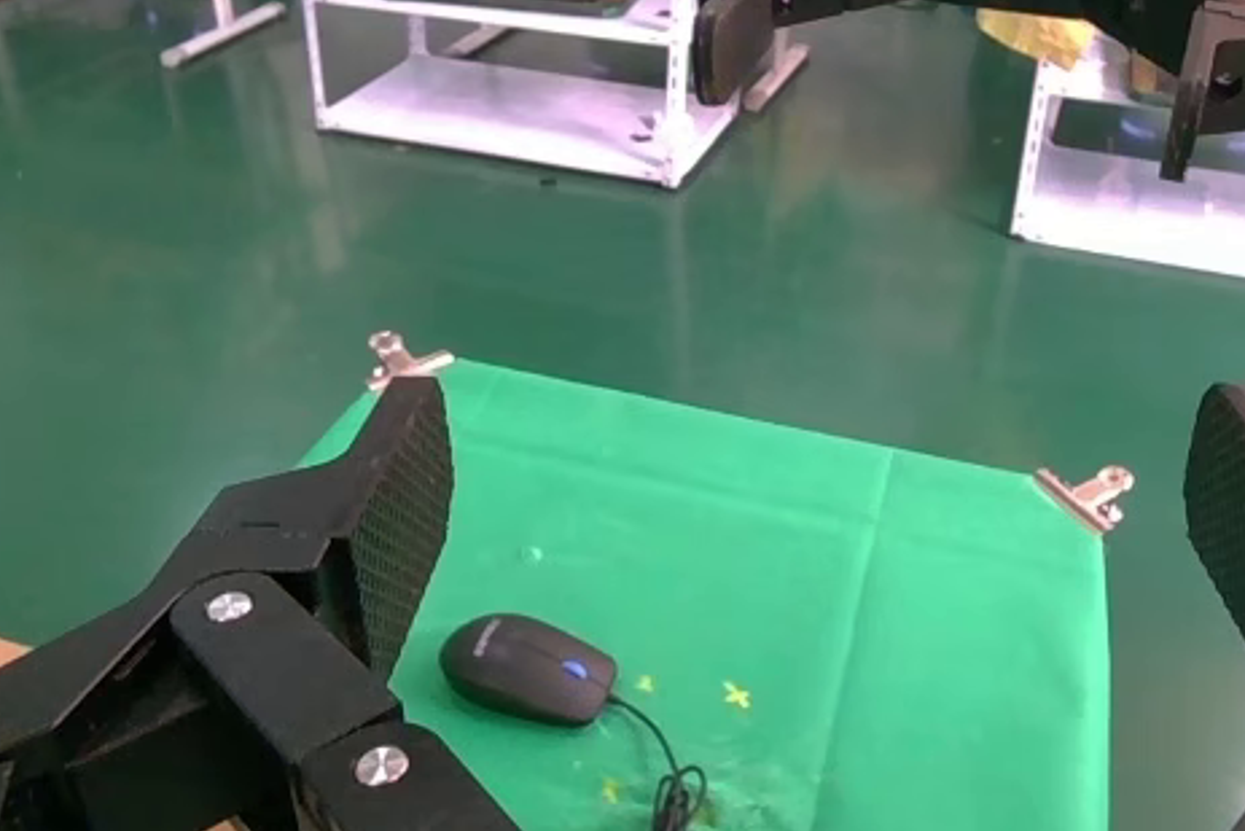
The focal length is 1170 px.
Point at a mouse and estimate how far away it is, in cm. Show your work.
Position in the image: (520, 665)
Opposite edges: (446, 642), (607, 695)
Span in the image = √((607 − 446)² + (695 − 642)²) = 169 px
Real span ≈ 9.9 cm
Distance = focal length × real span ÷ span in the image = 1170 × 9.9 ÷ 169 = 68.5 cm
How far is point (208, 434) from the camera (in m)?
1.801
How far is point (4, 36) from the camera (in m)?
3.080
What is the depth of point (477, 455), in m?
0.871
